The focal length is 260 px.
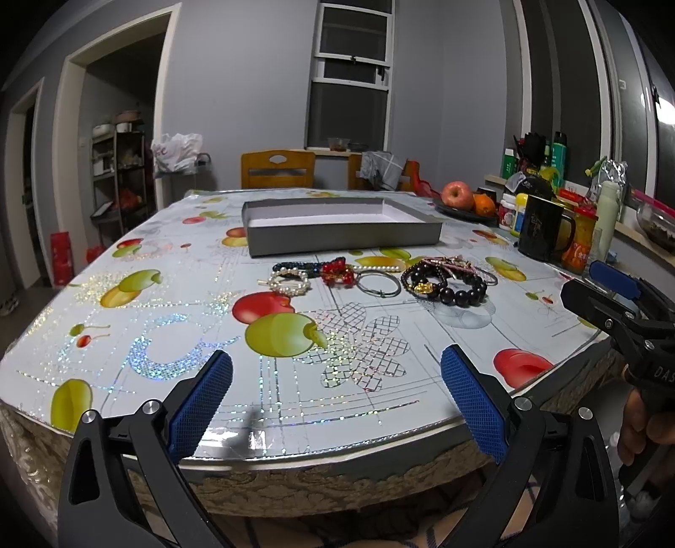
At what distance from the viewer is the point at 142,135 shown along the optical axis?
1892mm

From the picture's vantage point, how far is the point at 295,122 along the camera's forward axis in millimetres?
1313

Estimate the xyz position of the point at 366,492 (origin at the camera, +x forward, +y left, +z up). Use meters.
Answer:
(0.116, -0.017, -0.128)

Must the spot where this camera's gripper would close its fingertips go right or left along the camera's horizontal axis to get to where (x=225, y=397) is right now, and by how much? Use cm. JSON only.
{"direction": "left", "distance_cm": 6.3}

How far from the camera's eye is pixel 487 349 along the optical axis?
17.4 centimetres

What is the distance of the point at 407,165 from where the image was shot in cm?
137.2

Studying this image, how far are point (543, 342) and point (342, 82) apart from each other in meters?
1.736

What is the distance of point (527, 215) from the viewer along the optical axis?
38.8 cm

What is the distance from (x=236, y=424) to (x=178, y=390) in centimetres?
5.2

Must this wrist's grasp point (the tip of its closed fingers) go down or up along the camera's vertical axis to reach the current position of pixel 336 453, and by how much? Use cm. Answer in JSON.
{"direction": "down", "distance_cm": 4.7}

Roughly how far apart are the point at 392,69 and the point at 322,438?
1880mm

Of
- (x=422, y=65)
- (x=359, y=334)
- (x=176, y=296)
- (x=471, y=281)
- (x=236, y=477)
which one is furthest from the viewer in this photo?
(x=422, y=65)

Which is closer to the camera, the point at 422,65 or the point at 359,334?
the point at 359,334

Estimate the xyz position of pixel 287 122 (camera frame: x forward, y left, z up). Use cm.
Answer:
(130.2, 29.1, 91.0)

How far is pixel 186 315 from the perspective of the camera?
0.625 feet

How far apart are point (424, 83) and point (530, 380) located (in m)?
1.874

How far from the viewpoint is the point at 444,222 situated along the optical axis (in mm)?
568

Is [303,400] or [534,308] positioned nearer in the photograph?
[303,400]

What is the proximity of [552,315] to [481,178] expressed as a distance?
4.022 feet

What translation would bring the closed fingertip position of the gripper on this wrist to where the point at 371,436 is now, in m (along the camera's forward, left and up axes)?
(-0.020, -0.017, -0.043)

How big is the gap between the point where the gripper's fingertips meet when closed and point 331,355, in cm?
4.0

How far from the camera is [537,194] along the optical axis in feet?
1.863

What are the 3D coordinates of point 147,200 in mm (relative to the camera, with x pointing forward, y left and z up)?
(2225, 2119, 871)

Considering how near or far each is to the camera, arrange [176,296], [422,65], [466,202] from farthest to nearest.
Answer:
[422,65], [466,202], [176,296]

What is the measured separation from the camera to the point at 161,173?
1085mm

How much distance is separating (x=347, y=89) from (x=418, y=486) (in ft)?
5.951

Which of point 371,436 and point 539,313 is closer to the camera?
point 371,436
